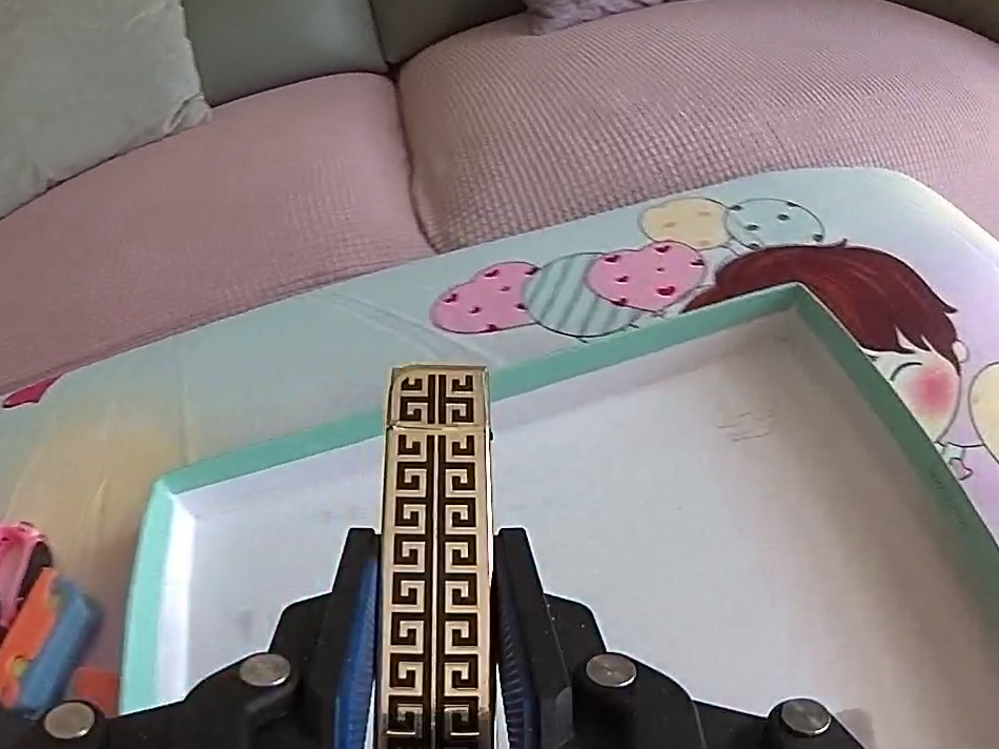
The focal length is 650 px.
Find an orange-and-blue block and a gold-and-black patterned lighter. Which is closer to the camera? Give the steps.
Orange-and-blue block: at (44, 631), depth ≈ 23.4 cm
Gold-and-black patterned lighter: at (435, 563), depth ≈ 10.9 cm
Compare the depths: 10.9 < 23.4
Closer: gold-and-black patterned lighter
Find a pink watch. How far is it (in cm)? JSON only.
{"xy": [7, 552], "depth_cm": 29.3}
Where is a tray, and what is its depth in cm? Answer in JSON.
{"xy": [802, 513], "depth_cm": 20.1}
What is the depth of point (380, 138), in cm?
62.4
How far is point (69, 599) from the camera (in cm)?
24.3
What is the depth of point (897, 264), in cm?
26.5
